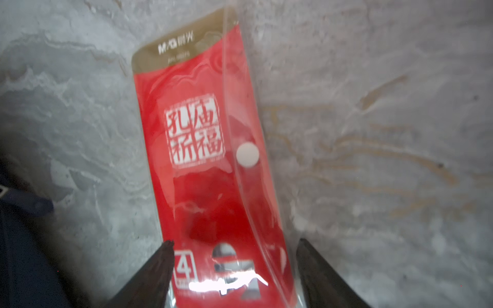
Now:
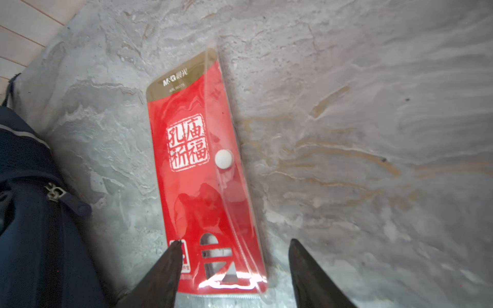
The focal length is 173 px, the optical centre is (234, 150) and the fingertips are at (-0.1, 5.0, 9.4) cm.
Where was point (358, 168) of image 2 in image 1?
[409, 173]
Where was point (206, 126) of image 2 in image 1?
[222, 112]
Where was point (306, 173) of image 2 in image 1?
[347, 176]
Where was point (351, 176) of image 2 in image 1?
[400, 182]
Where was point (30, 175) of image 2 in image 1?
out of view
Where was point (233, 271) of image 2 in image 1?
[255, 286]
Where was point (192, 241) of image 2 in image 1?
[201, 252]
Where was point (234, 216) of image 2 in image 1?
[258, 223]
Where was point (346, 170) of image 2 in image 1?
[394, 175]
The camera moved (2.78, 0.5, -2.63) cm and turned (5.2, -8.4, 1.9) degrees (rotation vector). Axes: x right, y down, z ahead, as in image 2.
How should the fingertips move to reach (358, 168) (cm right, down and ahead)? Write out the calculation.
Same point in image 1: (409, 173)
Lens distortion: small
Without the rotation = (409, 173) rotated by (-5.2, 8.4, -1.9) degrees = (475, 188)
Parallax in x = 475 - 358 = 117 px
Pixels from centre = 475 - 234 = 241 px
Depth = (focal length * move right - pixels from centre * move ahead) / parallax = (173 * 2.78 - 241 * (-2.63)) / 117 = (480.94 - (-633.83)) / 117 = 1114.77 / 117 = 9.5 cm
Right of the camera = (x - centre x) * depth / focal length = (358 - 234) * 9.5 / 173 = 6.8 cm
Down from the camera = (y - centre y) * depth / focal length = (168 - 150) * 9.5 / 173 = 1.0 cm
From the fingertips = (right, down, depth) - fingertips = (6.8, 1.0, 9.5) - (-0.1, 5.0, 9.4) = (6.9, -4.0, 0.1) cm
Between the fingers? no
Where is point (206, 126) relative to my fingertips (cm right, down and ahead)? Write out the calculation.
Same point in image 1: (222, 112)
Lens distortion: small
Without the rotation = (222, 112) rotated by (-5.2, 8.4, -1.9) degrees = (246, 128)
Parallax in x = 246 - 206 = 40 px
Pixels from centre = 246 - 234 = 12 px
Depth = (focal length * move right - pixels from centre * move ahead) / parallax = (173 * 2.78 - 12 * (-2.63)) / 40 = (480.94 - (-31.56)) / 40 = 512.5 / 40 = 12.8 cm
Right of the camera ~ -2.1 cm
Down from the camera ~ -1.6 cm
From the fingertips = (right, down, depth) - fingertips = (-2.1, -1.6, 12.8) - (-0.1, 5.0, 9.4) = (-2.0, -6.6, 3.4) cm
Between the fingers? no
